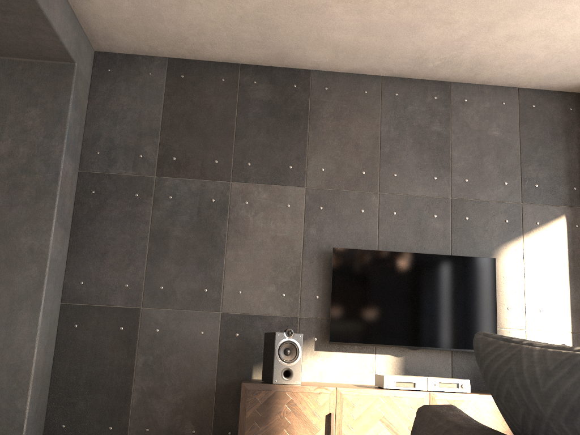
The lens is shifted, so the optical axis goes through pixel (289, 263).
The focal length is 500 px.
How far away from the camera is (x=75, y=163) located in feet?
12.4

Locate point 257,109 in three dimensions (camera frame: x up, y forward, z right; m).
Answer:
(1.24, 4.03, -0.26)

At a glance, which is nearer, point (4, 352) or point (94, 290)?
point (4, 352)

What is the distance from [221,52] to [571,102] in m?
2.95

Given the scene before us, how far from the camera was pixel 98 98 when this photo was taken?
395 cm

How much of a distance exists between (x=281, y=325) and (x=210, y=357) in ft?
1.85

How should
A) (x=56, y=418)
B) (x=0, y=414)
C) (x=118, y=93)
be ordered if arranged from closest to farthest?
(x=0, y=414), (x=56, y=418), (x=118, y=93)

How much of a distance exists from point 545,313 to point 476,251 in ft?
2.35

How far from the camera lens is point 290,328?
3.74m

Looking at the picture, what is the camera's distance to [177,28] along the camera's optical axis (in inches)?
145

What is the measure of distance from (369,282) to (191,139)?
5.85 ft

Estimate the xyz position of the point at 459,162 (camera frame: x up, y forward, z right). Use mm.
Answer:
(821, 4062, 1378)

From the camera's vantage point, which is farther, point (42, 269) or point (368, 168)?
point (368, 168)

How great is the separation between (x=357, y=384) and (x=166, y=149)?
2.31 meters

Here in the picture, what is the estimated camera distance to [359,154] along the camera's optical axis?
4.02m

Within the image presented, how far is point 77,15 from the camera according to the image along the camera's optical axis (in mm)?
3598

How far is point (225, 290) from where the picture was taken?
12.3 ft

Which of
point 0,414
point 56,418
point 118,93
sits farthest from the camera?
point 118,93

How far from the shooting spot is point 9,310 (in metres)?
3.34

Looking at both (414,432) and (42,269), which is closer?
(414,432)

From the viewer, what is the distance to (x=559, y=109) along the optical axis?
421 centimetres

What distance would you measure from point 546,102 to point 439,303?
6.55 feet

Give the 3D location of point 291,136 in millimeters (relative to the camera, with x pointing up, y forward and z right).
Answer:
(1013, 4003, 11)
